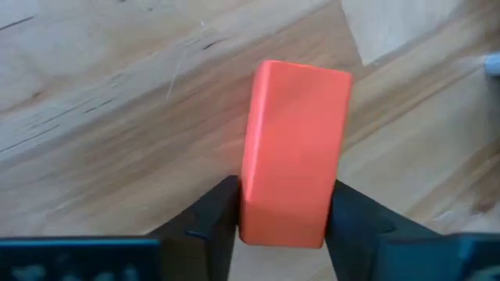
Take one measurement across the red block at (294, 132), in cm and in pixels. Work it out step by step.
Real size: about 6.1 cm
Edges: (278, 245), (305, 65)
Apparent size = sqrt((305 - 278)^2 + (245 - 65)^2) = 182 px
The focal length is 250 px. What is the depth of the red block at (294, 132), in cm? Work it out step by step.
Distance from the camera = focal length * real size / apparent size = 250 * 6.1 / 182 = 8.4 cm
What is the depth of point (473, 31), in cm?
13.3
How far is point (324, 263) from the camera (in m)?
0.13
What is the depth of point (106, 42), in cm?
9.2
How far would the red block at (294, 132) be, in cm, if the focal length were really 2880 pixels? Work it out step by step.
Distance from the camera = focal length * real size / apparent size = 2880 * 6.1 / 182 = 96.5 cm
